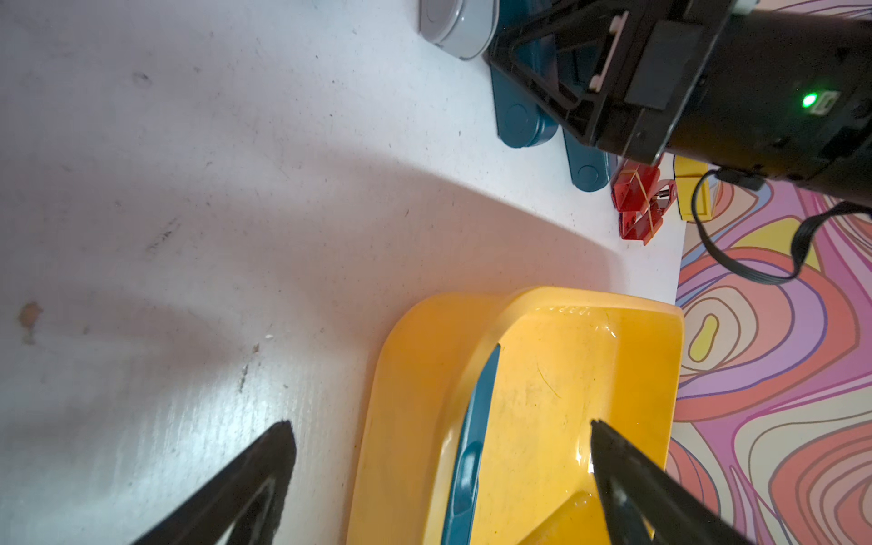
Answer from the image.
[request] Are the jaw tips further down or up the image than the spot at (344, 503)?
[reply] up
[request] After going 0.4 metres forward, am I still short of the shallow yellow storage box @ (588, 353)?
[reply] no
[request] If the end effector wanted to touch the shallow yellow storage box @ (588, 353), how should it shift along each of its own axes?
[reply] right 0.161 metres, down 0.133 metres, forward 0.187 metres
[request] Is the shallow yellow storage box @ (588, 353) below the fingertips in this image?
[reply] no
